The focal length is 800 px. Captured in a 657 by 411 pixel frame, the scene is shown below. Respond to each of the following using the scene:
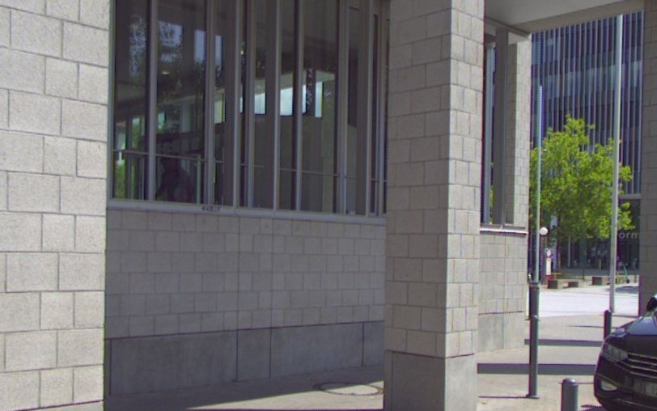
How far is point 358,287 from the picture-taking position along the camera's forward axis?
10006mm

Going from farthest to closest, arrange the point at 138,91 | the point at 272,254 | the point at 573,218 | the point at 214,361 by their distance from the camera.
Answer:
1. the point at 573,218
2. the point at 138,91
3. the point at 272,254
4. the point at 214,361

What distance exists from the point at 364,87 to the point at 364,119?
1.26ft

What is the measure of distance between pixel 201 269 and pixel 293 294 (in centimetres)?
137

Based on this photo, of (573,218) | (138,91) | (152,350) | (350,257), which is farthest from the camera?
(573,218)

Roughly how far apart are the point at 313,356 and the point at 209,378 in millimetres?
1584

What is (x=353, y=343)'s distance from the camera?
9.86 meters

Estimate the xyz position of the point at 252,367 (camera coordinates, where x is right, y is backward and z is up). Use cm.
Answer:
(-83, -863, -170)

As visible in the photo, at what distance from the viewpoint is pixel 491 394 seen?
834 cm

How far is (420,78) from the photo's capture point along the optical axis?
7111 millimetres

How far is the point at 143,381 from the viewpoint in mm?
7546

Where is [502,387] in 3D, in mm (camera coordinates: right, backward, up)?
(1842, -8856, -1897)

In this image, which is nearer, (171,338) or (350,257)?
(171,338)

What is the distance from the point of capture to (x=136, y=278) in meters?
7.55

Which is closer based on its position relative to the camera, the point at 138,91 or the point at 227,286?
the point at 227,286

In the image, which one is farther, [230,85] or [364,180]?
[364,180]

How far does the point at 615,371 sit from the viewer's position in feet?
23.7

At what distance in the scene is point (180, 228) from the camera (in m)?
7.94

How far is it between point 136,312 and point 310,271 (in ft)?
8.15

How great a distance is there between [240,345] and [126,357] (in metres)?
1.44

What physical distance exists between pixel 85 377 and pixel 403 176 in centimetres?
335

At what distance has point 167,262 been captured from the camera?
7.84 m

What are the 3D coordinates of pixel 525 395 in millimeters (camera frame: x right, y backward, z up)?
(1992, -8471, -1879)
